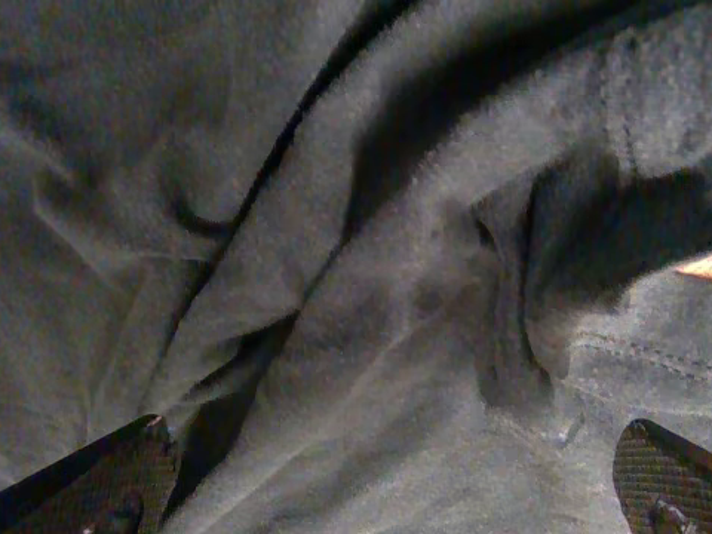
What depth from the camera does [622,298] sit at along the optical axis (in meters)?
0.07

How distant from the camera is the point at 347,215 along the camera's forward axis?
0.11 metres

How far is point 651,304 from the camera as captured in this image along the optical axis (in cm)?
11.1

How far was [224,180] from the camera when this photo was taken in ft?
0.38

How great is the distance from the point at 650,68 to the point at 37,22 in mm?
160

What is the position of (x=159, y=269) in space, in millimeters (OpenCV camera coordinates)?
(-53, 1, 135)

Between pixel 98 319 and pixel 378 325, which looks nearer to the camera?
pixel 378 325

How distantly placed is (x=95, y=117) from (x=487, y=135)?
12.4 centimetres

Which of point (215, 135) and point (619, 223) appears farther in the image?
point (215, 135)

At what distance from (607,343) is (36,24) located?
17.9 cm

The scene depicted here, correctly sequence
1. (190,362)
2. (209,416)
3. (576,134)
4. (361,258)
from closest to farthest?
(576,134) < (361,258) < (190,362) < (209,416)

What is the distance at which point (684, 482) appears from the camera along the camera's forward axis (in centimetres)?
7.0

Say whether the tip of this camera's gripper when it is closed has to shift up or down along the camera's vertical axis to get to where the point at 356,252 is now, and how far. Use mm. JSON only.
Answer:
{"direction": "up", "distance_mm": 38}

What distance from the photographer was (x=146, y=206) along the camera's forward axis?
0.412 feet

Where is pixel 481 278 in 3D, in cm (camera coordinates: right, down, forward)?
(2.9, 0.3, 11.0)

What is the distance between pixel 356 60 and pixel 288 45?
15 millimetres

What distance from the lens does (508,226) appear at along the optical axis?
0.09 meters

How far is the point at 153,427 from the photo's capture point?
0.09m

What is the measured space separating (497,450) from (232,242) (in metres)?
0.10

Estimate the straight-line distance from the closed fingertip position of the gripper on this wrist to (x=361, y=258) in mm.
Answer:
38

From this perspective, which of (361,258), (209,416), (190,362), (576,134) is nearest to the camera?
(576,134)

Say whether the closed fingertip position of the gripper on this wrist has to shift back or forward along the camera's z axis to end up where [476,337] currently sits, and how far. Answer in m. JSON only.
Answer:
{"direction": "forward", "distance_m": 0.033}

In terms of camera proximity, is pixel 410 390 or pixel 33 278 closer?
pixel 410 390

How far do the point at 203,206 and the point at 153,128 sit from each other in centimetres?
3.6

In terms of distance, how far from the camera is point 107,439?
0.08 metres

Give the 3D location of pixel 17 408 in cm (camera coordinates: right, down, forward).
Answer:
(-15.5, 6.5, 23.2)

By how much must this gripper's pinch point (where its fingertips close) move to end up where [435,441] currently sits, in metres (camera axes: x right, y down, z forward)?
(0.018, 0.022, 0.059)
